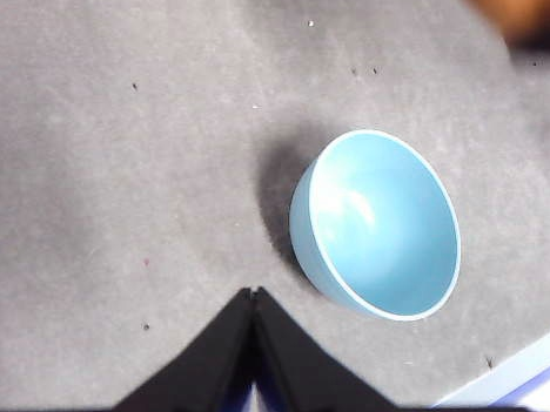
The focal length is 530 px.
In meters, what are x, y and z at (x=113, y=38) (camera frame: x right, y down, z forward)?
(-0.103, -0.107, 0.335)

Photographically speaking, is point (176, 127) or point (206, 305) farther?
point (176, 127)

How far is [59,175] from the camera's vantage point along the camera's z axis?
29.2 cm

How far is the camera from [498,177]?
499 mm

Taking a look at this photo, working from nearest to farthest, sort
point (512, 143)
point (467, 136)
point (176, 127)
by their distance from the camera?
point (176, 127)
point (467, 136)
point (512, 143)

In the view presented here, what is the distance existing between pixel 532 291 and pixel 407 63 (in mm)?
226

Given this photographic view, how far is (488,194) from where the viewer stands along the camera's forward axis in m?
0.483

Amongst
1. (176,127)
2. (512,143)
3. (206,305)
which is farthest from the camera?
(512,143)

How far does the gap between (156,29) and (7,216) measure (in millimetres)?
160

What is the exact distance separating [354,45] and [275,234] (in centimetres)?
19.3

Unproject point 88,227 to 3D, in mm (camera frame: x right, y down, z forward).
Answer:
(-103, 12, 292)

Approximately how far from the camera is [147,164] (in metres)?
0.321

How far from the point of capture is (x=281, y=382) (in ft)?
0.284

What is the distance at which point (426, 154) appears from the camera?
45.7 cm

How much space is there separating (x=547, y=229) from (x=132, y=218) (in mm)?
395

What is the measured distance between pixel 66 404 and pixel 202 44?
243mm

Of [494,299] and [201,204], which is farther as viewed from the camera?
[494,299]

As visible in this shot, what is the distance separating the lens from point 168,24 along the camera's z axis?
36.0cm

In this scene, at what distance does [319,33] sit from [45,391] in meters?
0.325

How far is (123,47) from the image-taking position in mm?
337

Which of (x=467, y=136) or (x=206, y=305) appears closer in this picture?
(x=206, y=305)

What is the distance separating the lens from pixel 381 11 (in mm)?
482

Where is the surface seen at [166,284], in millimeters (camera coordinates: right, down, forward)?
(-63, 45, 305)
